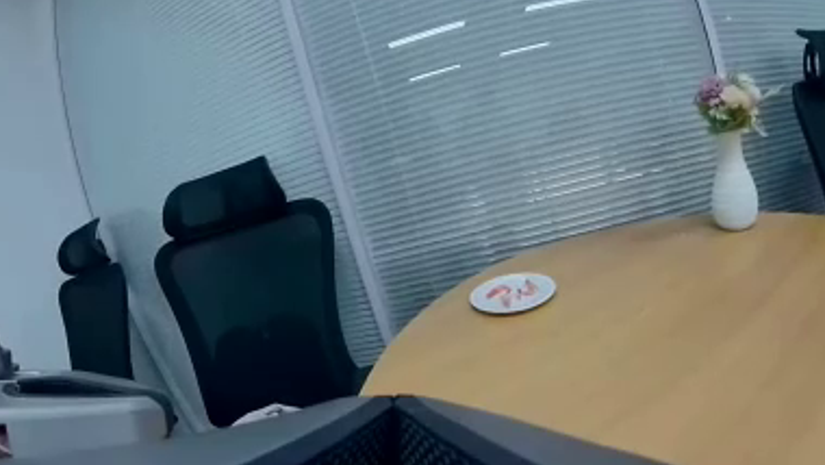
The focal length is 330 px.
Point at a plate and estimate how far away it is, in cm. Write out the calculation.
Location: (515, 296)
Endpoints: (470, 293), (552, 293)
Span in pixels = 552 - 470 = 82 px
Physical span: about 15.0 cm
Distance = focal length * physical span / span in pixels = 330 * 15.0 / 82 = 60.4 cm
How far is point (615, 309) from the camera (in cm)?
41.9
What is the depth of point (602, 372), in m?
0.318
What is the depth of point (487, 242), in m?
0.854
